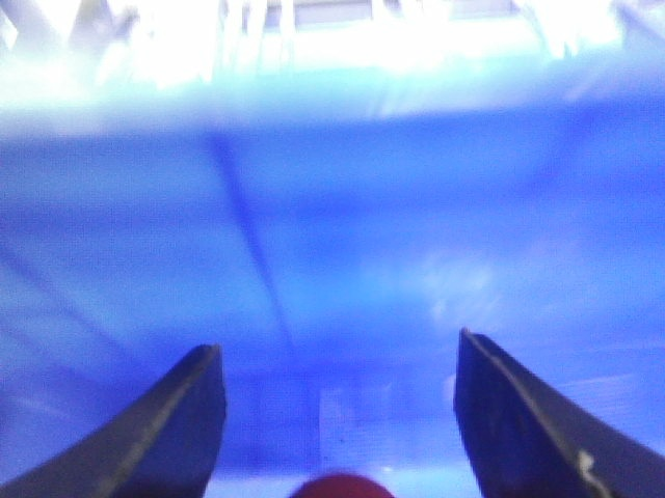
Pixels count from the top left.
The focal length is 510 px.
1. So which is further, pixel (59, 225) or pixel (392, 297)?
Pixel (392, 297).
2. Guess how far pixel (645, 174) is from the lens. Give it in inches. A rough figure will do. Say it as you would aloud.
Five inches.
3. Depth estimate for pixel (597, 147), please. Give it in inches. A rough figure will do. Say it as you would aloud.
Five inches.
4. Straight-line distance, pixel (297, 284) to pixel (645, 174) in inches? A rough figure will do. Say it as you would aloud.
Four inches.
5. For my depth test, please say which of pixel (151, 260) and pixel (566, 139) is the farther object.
Pixel (151, 260).
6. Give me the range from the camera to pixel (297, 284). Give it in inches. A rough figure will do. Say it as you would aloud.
Seven inches.
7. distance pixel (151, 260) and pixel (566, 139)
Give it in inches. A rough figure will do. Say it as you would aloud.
Five inches.
